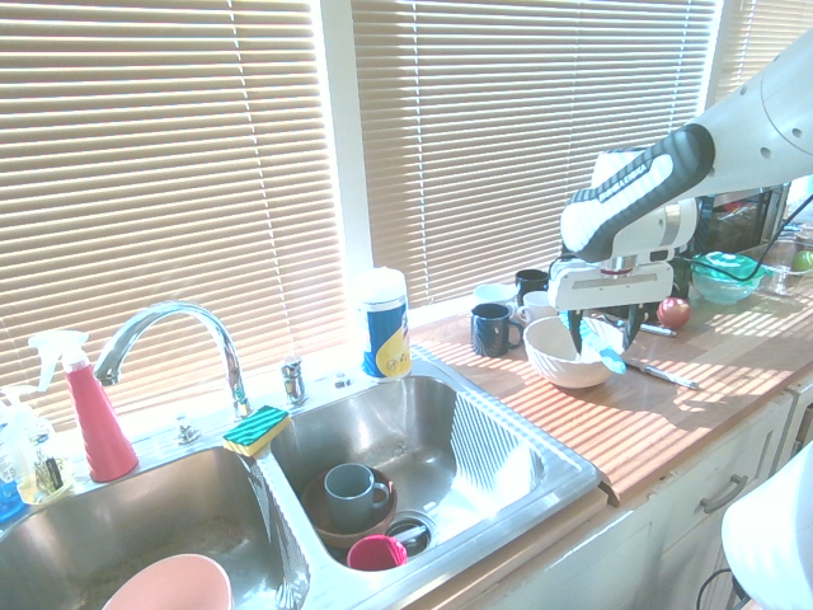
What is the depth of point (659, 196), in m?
0.521
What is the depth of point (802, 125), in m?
0.406
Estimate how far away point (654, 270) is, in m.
0.790
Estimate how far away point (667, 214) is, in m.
0.635
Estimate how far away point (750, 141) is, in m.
0.446
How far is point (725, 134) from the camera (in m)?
0.461
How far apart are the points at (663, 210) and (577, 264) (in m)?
0.185
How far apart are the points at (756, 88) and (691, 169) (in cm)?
8.1
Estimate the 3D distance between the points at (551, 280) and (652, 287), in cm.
16.3
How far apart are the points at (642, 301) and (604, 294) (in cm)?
6.9
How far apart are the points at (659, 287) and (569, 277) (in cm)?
15.4
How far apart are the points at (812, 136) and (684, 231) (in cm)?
24.6
